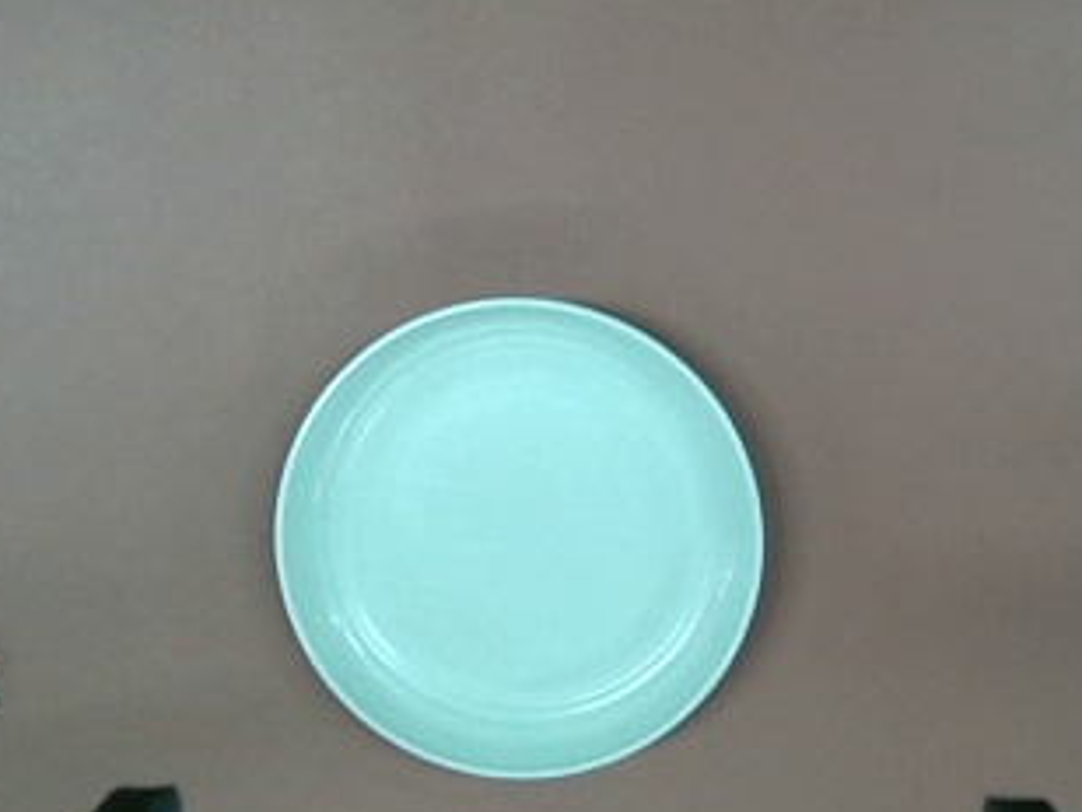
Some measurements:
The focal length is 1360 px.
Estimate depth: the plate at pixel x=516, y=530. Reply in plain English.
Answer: The camera sees the plate at pixel x=516, y=530 at a depth of 571 mm.
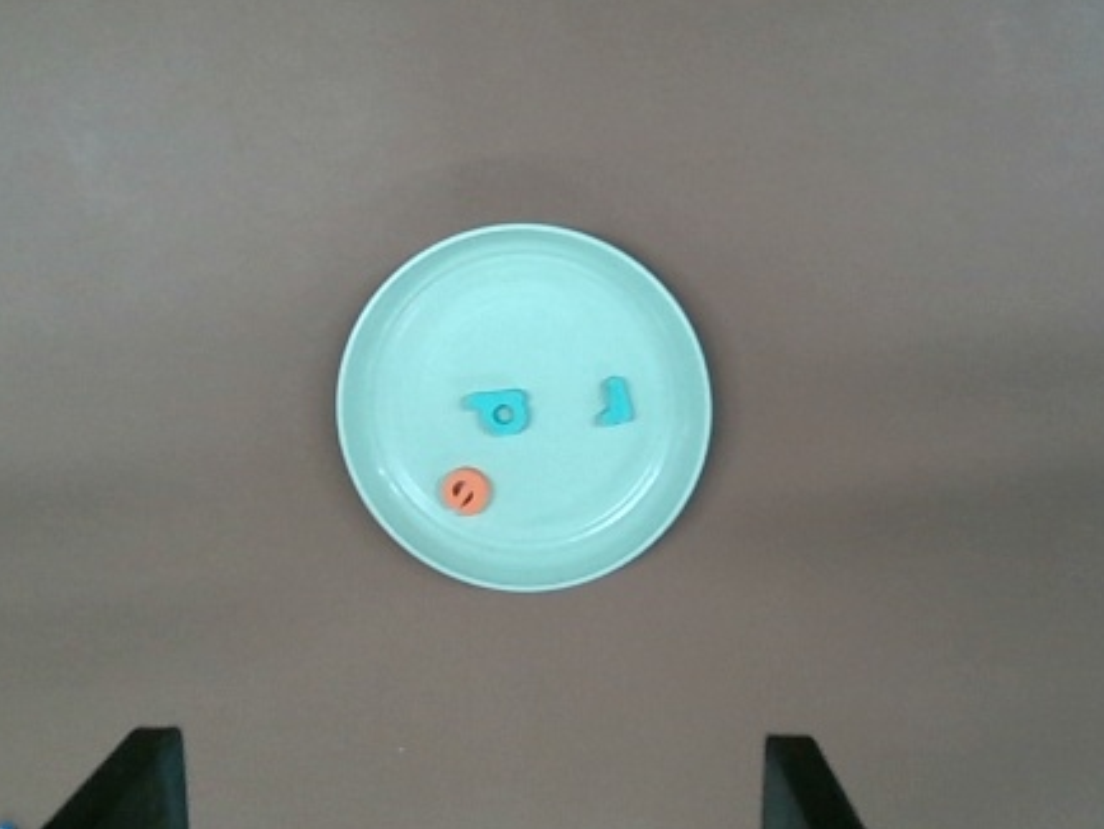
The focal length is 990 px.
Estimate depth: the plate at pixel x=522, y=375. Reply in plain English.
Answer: The camera sees the plate at pixel x=522, y=375 at a depth of 540 mm.
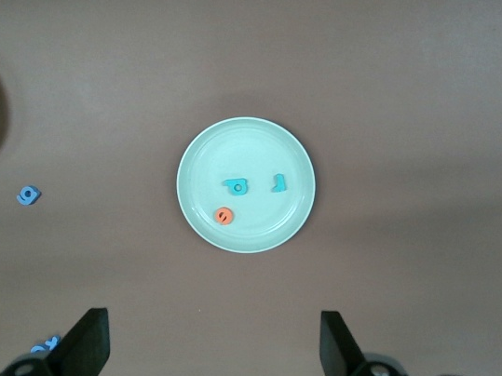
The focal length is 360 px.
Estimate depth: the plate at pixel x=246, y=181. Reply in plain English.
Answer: The camera sees the plate at pixel x=246, y=181 at a depth of 536 mm.
